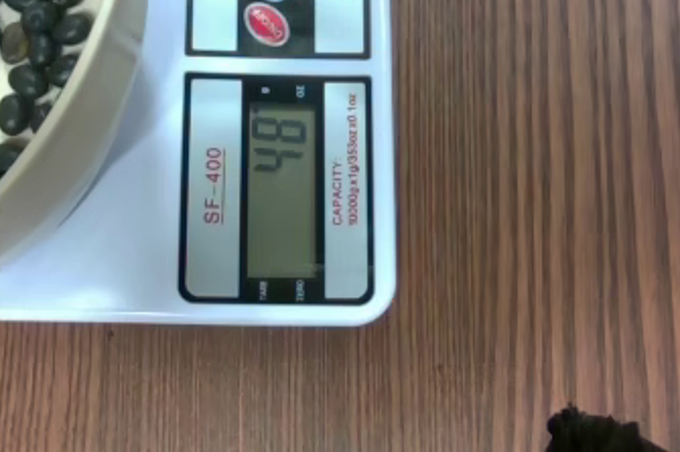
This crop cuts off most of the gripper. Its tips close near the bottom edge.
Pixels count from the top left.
Before approaching the display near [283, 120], how far must I move horizontally and vertically to be lined up? Answer in a sentence. The planar move that aligns the end effector with the display is 0.6 cm to the right and 1.0 cm up.
How far away does the display sit from the point where this was shot? Answer in a sentence. Looking through the camera, the display is about 19.6 cm away.
State the distance between the gripper fingertips and the scale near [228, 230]. Answer in a sentence. The separation between the fingertips and the scale measures 10.0 cm.
